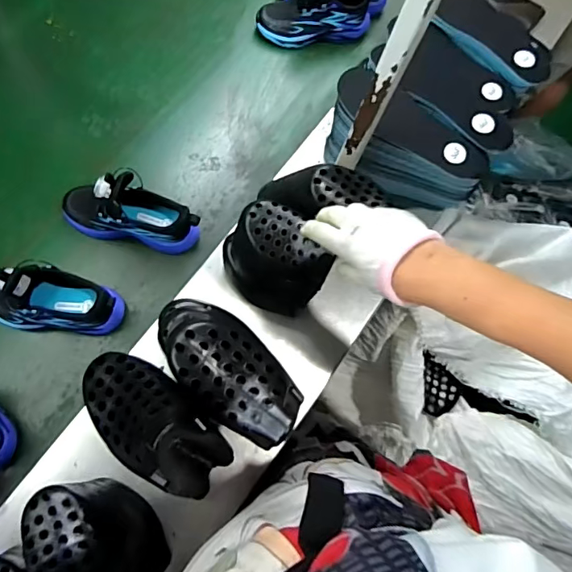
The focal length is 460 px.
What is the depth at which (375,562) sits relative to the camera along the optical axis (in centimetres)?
26.5

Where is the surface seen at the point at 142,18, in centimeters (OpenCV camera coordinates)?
(-28.1, -52.6, 82.0)

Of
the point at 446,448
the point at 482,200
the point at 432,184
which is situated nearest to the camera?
the point at 432,184

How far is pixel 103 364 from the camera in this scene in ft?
1.46

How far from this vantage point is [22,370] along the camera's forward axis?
63.3 cm

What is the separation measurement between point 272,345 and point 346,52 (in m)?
0.56

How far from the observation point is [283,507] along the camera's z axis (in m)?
0.47

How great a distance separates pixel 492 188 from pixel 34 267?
1.17m

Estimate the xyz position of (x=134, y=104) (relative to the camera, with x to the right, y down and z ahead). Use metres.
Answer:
(-0.275, -0.329, 0.771)

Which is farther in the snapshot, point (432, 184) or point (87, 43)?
point (87, 43)

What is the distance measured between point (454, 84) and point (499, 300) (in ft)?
1.58

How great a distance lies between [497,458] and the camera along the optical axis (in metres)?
0.85

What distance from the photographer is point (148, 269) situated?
0.71m

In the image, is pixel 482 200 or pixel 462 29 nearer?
pixel 462 29

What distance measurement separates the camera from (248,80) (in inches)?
32.03

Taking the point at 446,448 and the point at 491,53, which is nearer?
the point at 491,53

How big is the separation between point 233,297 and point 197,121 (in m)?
0.33

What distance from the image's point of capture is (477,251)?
91.4cm

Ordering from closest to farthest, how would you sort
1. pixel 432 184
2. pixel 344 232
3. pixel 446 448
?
pixel 344 232 < pixel 432 184 < pixel 446 448

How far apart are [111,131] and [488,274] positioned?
2.086ft

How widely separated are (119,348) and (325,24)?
2.195 ft

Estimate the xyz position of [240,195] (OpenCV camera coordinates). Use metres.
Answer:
(-0.078, -0.151, 0.748)

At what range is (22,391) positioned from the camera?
62.7cm
